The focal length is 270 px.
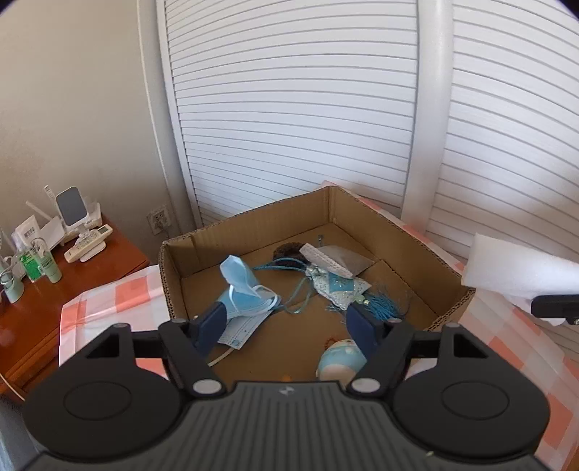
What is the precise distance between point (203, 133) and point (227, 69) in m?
0.23

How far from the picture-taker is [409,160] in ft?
1.26

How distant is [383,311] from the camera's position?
10.27 inches

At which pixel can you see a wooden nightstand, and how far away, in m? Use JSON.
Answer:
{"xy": [91, 268], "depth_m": 0.470}

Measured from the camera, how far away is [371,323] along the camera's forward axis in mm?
115

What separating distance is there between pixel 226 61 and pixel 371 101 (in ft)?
1.23

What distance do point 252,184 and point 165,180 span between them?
395mm

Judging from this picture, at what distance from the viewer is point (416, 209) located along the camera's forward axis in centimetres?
41.7

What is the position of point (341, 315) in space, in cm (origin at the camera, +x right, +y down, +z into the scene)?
(5.9, 7.6, 27.5)

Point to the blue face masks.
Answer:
(242, 294)

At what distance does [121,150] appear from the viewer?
0.71 m

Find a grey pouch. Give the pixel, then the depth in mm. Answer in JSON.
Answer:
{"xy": [340, 263], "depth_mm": 284}

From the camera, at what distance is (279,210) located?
0.36 m

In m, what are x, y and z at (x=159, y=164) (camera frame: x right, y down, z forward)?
(-0.445, -0.278, 0.847)

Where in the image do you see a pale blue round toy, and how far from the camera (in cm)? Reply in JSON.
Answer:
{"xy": [340, 359], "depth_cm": 19.4}

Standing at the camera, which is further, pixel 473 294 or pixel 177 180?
pixel 177 180

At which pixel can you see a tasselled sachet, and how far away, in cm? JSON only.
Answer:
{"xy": [340, 286], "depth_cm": 28.2}

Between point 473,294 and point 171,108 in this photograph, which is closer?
point 473,294

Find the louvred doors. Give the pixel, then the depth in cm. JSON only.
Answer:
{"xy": [290, 109], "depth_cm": 51.2}

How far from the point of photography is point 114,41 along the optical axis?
0.51 m

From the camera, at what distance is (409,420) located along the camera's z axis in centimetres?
4.4

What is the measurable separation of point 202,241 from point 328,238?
0.576ft

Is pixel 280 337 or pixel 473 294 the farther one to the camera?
pixel 280 337
